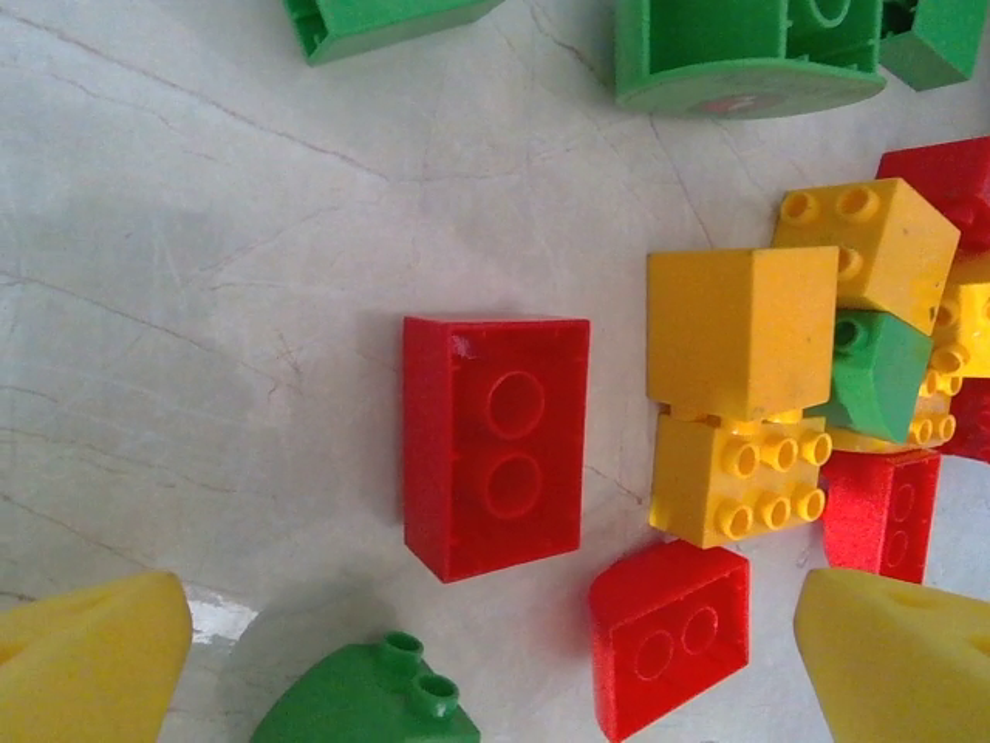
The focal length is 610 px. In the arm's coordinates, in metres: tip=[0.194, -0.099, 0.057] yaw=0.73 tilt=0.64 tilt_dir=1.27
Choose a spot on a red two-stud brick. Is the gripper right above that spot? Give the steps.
Red two-stud brick: at (495, 446)
Spot straight below the gripper: (421, 549)
Offset right in the image ≈ 0.015 m
Offset up in the image ≈ 0.019 m
Image right, in the arm's axes = (cos(yaw), sin(yaw)) = (cos(0.73), sin(0.73)) = (0.745, 0.667)
Image up, in the arm's axes = (-sin(yaw), cos(yaw)) = (-0.667, 0.745)
Move = offset right × image right + offset up × image up = 0.015 × (0.745, 0.667) + 0.019 × (-0.667, 0.745) = (-0.001, 0.024) m
New position = tip + move = (0.194, -0.099) + (-0.001, 0.024) = (0.193, -0.075) m
Distance to move = √((-0.001)² + 0.024²) = 0.024 m
Lined up (within 0.02 m)? 0.024 ≥ 0.02, so no
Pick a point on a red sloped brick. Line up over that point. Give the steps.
Red sloped brick: at (669, 635)
Spot straight below the gripper: (421, 549)
Offset right in the image ≈ 0.064 m
Offset up in the image ≈ -0.035 m
Image right, in the arm's axes = (cos(yaw), sin(yaw)) = (cos(0.73), sin(0.73)) = (0.745, 0.667)
Image up, in the arm's axes = (-sin(yaw), cos(yaw)) = (-0.667, 0.745)
Move = offset right × image right + offset up × image up = 0.064 × (0.745, 0.667) + (-0.035) × (-0.667, 0.745) = (0.071, 0.017) m
New position = tip + move = (0.194, -0.099) + (0.071, 0.017) = (0.265, -0.082) m
Distance to move = √(0.071² + 0.017²) = 0.073 m
Lined up already (within 0.02 m)? 0.073 ≥ 0.02, so no
